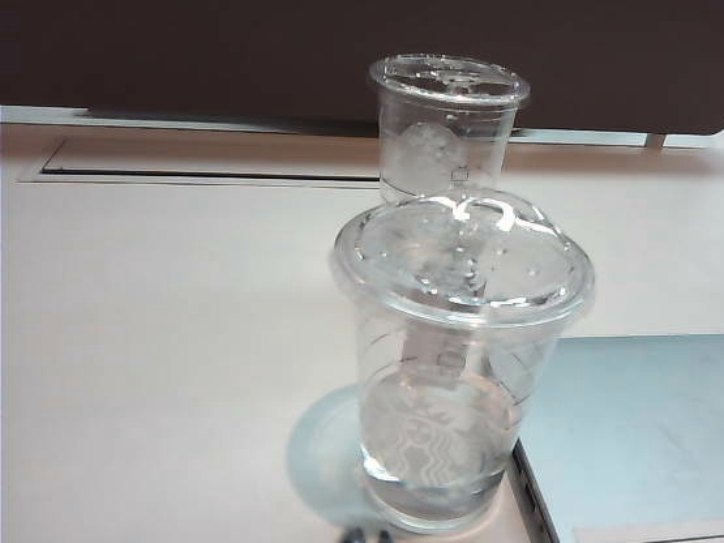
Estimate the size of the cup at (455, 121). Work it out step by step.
True size ≈ 7.9 cm
Edge pixels: (380, 129), (514, 116)
Size in pixels = √((514 − 380)² + (129 − 116)²) = 135 px
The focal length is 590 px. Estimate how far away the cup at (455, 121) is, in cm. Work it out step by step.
Distance = focal length × true size ÷ size in pixels = 590 × 7.9 ÷ 135 = 34.5 cm
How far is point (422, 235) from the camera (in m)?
0.21
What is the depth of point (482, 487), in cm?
24.8
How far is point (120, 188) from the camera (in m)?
0.52
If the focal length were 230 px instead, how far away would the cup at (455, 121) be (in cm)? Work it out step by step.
Distance = focal length × true size ÷ size in pixels = 230 × 7.9 ÷ 135 = 13.5 cm
